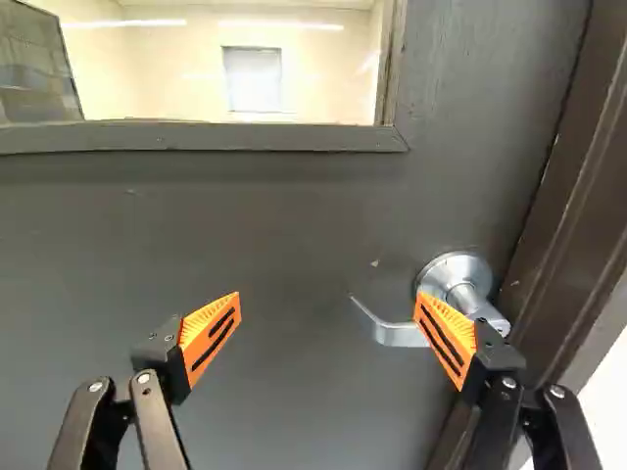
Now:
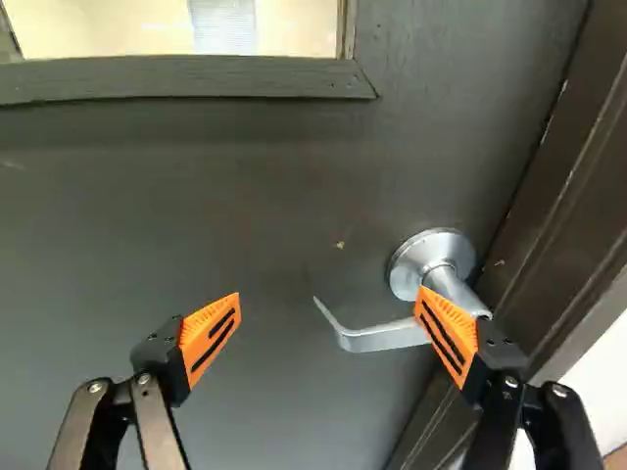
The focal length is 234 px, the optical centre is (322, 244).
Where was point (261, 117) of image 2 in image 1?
[322, 165]
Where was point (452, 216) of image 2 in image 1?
[469, 242]
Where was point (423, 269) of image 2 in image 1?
[446, 287]
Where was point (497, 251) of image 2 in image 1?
[512, 272]
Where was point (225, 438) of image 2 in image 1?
[251, 455]
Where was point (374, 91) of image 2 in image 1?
[407, 146]
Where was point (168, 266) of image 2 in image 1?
[233, 278]
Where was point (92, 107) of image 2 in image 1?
[204, 156]
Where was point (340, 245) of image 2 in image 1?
[374, 263]
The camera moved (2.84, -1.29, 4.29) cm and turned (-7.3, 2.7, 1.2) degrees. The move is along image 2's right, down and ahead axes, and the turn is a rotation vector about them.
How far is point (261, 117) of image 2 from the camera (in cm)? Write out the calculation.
Match in image 1: (322, 165)
Lens distortion: small
Without the rotation = (322, 165) rotated by (7.3, -2.7, -1.2) degrees = (309, 130)
Parallax in x = 309 − 261 = 48 px
Pixels from centre = 309 − 322 = -13 px
Depth = (focal length × move right − pixels from centre × move ahead) ÷ parallax = (234 × 2.84 − (-13) × 4.29) ÷ 48 = (664.56 − (-55.77)) ÷ 48 = 720.33 ÷ 48 = 15.0 cm
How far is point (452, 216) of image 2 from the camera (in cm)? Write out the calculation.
Match in image 1: (469, 242)
Lens distortion: small
Without the rotation = (469, 242) rotated by (7.3, -2.7, -1.2) degrees = (455, 210)
Parallax in y = 210 − 216 = -6 px, too small to triangulate
Depth ≈ 20.8 cm
